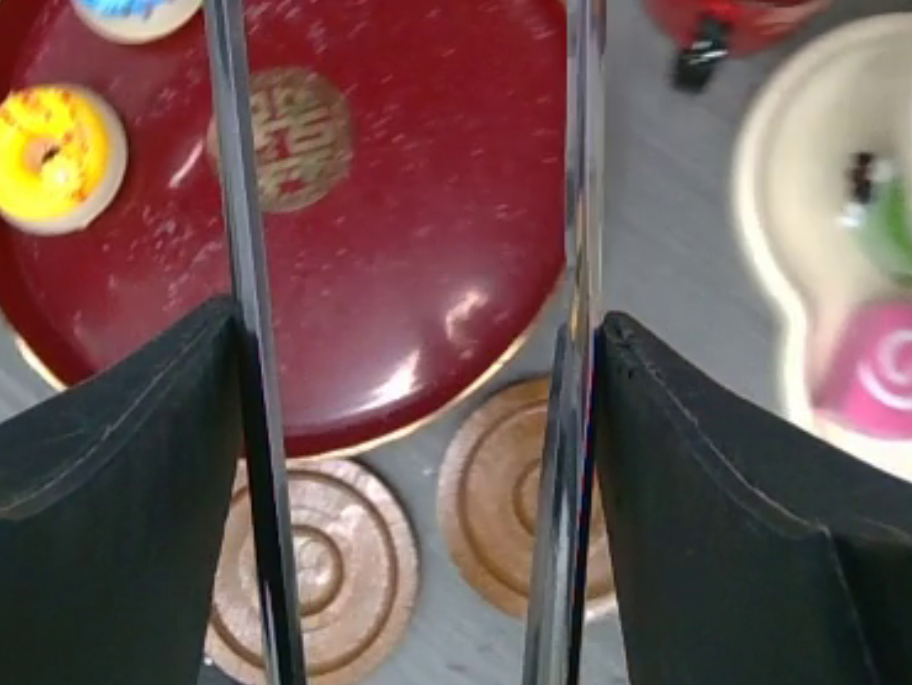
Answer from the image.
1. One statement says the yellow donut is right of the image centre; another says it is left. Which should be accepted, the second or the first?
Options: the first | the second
the second
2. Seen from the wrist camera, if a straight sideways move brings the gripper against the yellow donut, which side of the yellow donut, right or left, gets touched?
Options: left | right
right
